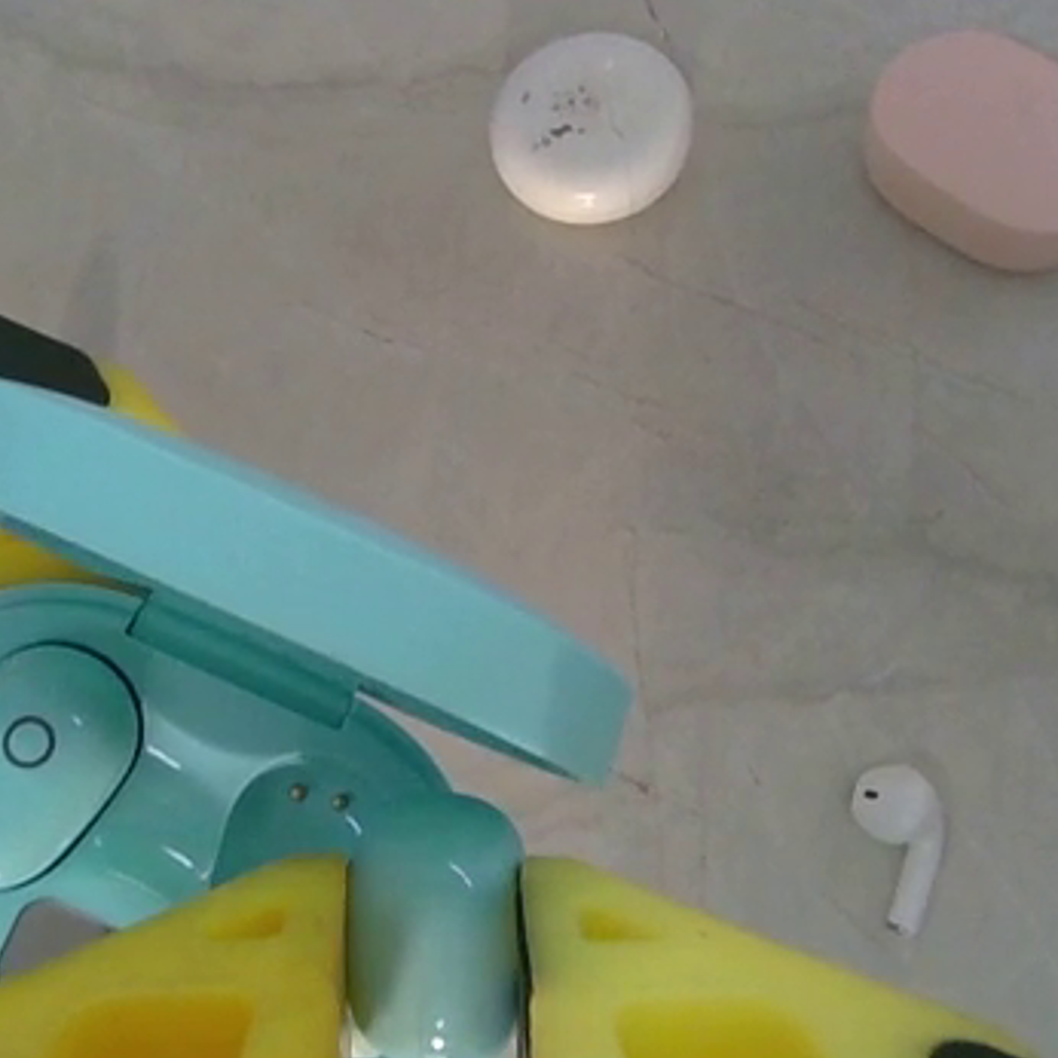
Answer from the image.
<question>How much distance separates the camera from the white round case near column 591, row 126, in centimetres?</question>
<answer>28.7</answer>
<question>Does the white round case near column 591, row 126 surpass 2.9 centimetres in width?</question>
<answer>Yep.</answer>
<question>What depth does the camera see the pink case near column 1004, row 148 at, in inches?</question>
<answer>10.3</answer>
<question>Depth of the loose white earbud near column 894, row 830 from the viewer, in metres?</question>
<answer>0.241</answer>
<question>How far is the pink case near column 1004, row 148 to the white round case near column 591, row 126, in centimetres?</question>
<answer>9.1</answer>
